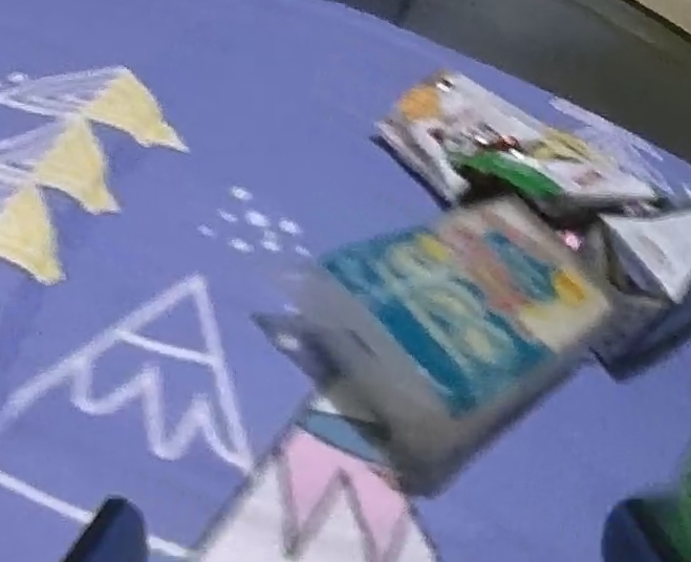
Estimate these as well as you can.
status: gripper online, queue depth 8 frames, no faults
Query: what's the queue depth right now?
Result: The queue depth is 8 frames.
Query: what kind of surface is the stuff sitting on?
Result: It's a blue-purple surface printed or drawn with mountain-like shapes and white dots.
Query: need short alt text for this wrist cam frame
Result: A blurry view of several printed packages lying on a surface decorated with simple drawings.
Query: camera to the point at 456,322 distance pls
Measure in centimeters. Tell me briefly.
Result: The depth is 18.2cm.
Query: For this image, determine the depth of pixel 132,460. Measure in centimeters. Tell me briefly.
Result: Roughly 15.3cm from the viewpoint.
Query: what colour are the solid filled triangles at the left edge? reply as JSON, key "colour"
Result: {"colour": "yellow"}
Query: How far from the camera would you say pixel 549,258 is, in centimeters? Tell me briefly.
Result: About 21.7cm.
